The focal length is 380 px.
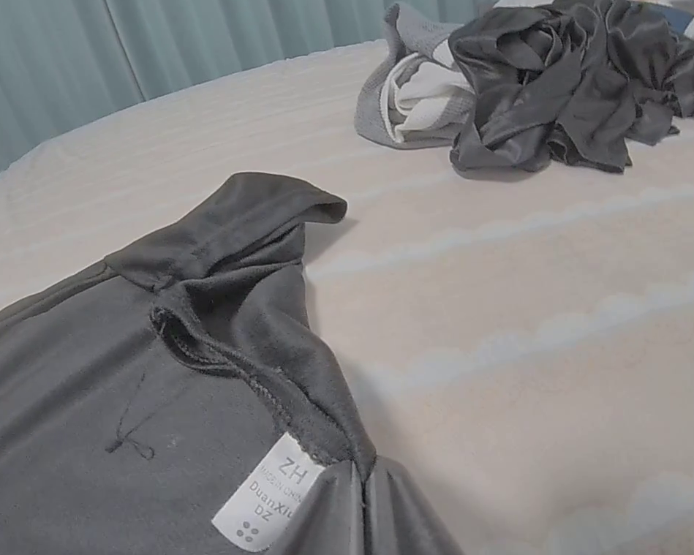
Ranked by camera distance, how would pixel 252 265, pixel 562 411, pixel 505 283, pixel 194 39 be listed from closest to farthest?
pixel 562 411, pixel 505 283, pixel 252 265, pixel 194 39

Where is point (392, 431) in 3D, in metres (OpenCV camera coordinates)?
(0.016, 0.055, 0.130)

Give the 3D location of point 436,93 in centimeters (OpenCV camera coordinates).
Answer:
(7.1, -14.6, 27.8)

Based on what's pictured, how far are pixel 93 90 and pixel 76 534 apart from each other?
1730 millimetres

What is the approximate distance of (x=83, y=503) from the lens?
115 mm

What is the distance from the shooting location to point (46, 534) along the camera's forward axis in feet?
0.35

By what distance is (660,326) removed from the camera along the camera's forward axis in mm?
133

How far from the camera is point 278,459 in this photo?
11.9 cm

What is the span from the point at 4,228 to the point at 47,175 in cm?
24.1

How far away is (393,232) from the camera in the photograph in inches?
8.69

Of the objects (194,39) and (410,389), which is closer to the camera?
(410,389)

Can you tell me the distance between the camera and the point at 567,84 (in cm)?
24.8

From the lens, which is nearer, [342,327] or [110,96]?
[342,327]

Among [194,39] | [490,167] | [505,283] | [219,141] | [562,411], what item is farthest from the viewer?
[194,39]

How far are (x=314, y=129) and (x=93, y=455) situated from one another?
0.36 meters

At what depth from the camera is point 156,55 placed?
1230 mm

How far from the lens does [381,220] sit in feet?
0.77

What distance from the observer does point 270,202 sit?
0.20 m

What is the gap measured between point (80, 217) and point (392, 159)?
34.0 cm

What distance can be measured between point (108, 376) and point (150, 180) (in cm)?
30.3

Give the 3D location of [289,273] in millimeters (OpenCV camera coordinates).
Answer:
(-29, -2, 192)

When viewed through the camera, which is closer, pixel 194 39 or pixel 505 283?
pixel 505 283

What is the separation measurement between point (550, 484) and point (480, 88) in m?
0.25
